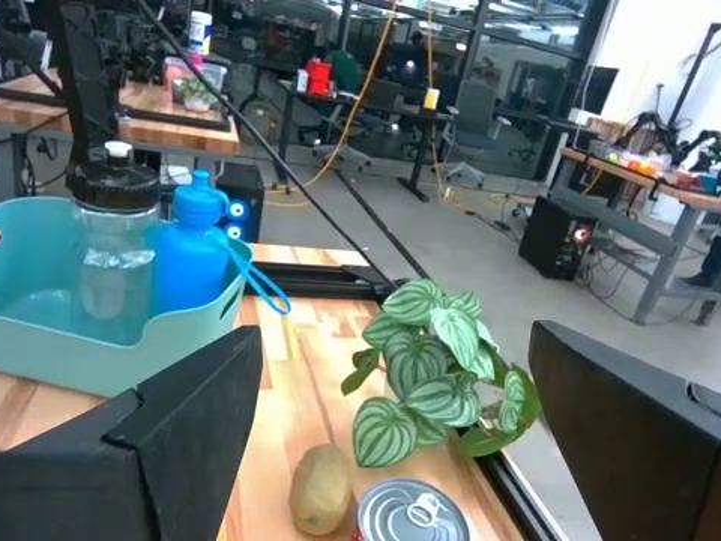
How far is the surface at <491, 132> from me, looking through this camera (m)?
The depth is 4.6 m.
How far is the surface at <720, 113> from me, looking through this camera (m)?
The depth is 3.7 m.
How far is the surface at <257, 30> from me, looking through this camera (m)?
The depth is 4.2 m.
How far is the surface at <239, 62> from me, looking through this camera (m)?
The depth is 4.2 m.
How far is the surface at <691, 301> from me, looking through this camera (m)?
The depth is 3.4 m.
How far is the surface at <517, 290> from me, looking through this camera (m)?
The depth is 3.1 m.
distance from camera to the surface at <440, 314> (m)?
0.4 m.
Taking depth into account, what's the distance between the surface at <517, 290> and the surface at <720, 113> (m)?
Roughly 2.3 m.
